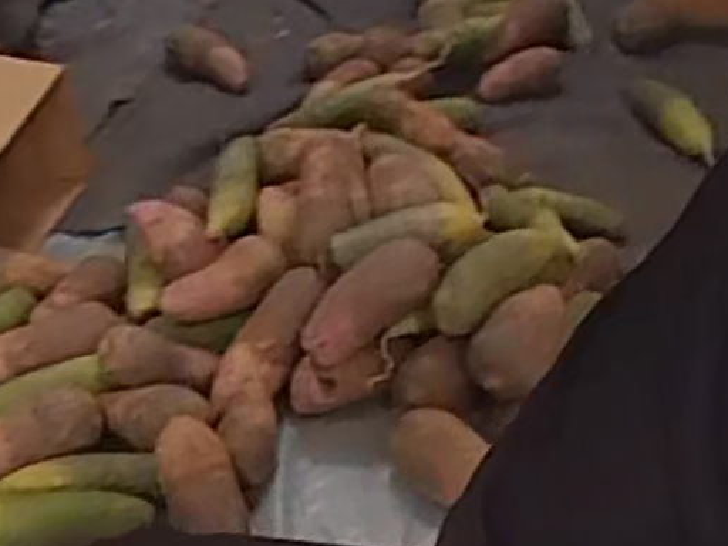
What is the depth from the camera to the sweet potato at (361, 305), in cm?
109.1
